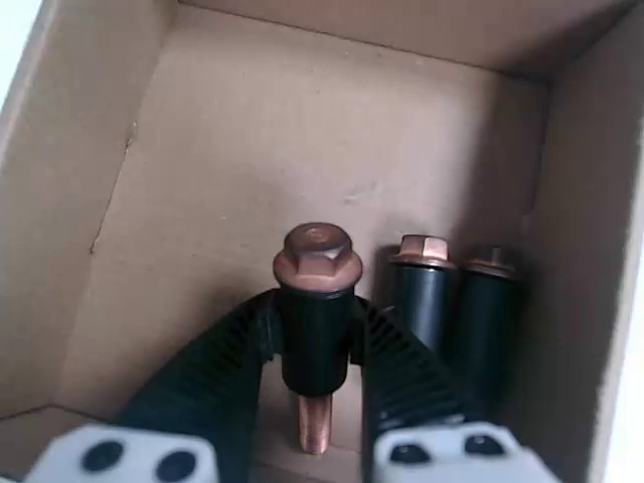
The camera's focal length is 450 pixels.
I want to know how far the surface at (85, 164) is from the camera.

about 5.9 inches

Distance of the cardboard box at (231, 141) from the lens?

about 6.4 inches

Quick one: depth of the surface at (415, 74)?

about 6.5 inches

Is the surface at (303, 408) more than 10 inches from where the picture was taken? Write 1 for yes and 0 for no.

0

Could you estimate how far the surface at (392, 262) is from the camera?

about 5.8 inches

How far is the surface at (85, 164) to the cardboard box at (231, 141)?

about 1.9 inches

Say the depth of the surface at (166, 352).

about 6.0 inches

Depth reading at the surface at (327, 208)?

about 6.3 inches

